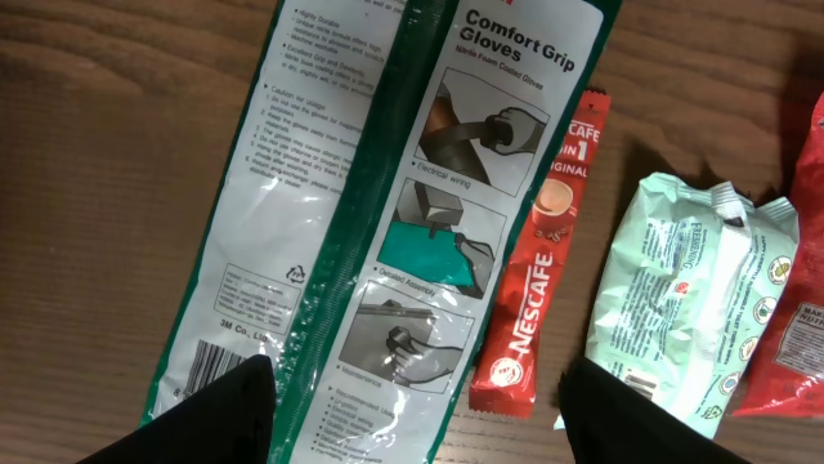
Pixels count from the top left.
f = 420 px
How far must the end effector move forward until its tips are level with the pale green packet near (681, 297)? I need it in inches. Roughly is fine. 3 in
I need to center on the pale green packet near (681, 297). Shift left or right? Right
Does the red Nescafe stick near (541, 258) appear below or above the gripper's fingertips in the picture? Above
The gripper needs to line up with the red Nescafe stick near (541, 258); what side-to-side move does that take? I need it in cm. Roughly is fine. 6 cm right
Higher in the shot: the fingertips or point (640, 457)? The fingertips
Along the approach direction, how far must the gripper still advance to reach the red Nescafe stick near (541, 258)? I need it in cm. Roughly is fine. 10 cm
